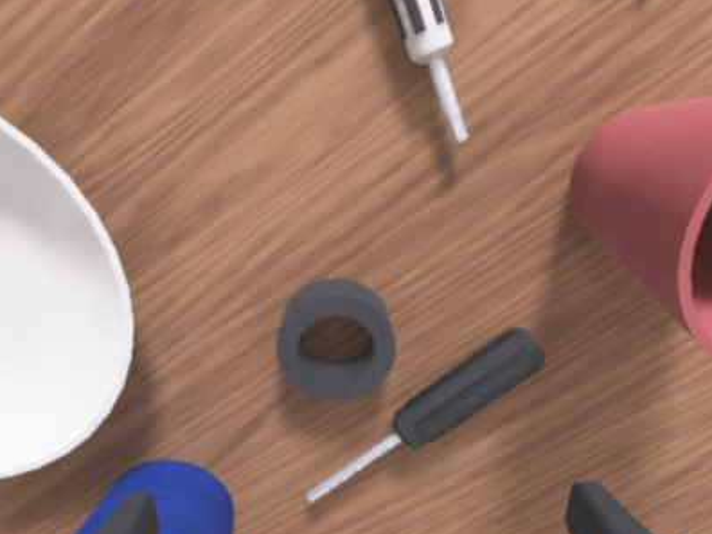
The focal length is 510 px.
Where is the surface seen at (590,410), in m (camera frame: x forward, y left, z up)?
(0.245, -0.113, -0.069)

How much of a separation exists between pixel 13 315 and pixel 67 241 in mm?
46

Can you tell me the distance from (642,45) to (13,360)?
0.937ft

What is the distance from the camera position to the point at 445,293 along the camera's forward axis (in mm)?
221

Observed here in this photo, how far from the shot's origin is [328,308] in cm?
20.0

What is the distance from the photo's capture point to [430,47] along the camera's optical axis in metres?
0.172

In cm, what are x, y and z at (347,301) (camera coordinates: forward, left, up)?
(19.9, 0.3, -1.3)

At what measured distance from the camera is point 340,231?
0.209 m

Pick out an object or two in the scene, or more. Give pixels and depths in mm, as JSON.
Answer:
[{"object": "screwdriver", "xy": [452, 398], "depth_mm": 218}]

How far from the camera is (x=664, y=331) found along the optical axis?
0.232 metres

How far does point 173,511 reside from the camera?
21.4cm

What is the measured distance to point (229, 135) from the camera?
7.63 inches

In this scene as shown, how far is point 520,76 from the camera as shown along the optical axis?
191 millimetres

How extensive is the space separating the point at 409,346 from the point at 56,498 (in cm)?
19.5

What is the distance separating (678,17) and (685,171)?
0.310 feet
